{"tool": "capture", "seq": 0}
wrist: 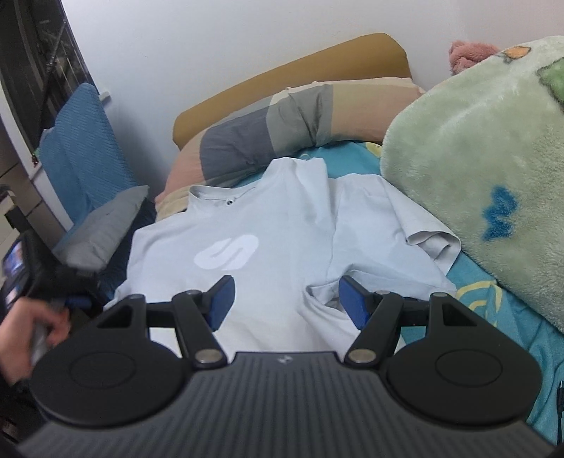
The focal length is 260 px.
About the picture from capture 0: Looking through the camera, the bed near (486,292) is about 182mm away.
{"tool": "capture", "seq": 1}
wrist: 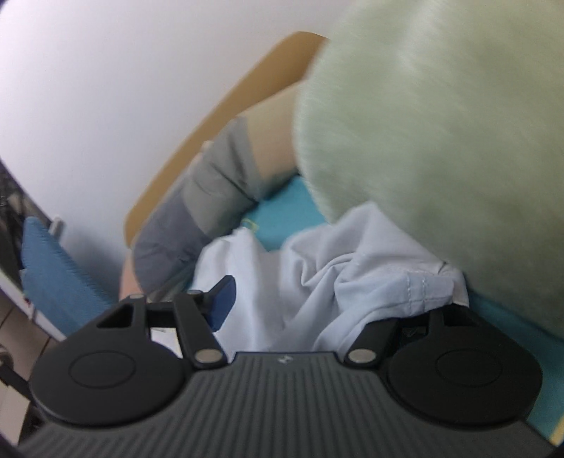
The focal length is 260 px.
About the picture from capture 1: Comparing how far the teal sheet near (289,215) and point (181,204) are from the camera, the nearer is the teal sheet near (289,215).
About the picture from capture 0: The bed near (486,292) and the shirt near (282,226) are 259mm apart.
